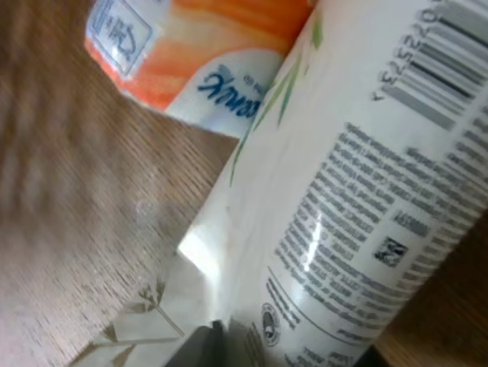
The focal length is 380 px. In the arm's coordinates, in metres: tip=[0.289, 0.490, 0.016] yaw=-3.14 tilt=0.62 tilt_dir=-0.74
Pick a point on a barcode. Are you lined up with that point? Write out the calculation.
Barcode: at (468, 41)
Going straight down, the gripper lands at: (273, 349)
Offset right in the image: about 0.043 m
Offset up in the image: about 0.058 m
Image right, in the arm's axes = (cos(yaw), sin(yaw)) = (cos(-3.14), sin(-3.14)) = (-1.000, -0.002)
Image up, in the arm's axes = (-sin(yaw), cos(yaw)) = (0.002, -1.000)
Move = offset right * image right + offset up * image up = 0.043 * (-1.000, -0.002) + 0.058 * (0.002, -1.000) = (-0.043, -0.058) m
Target = tip + move = (0.289, 0.490) + (-0.043, -0.058) = (0.246, 0.432) m
Distance to move = sqrt((-0.043)^2 + (-0.058)^2) = 0.072 m
Lined up (within 0.02 m)? 0.072 >= 0.02, so no
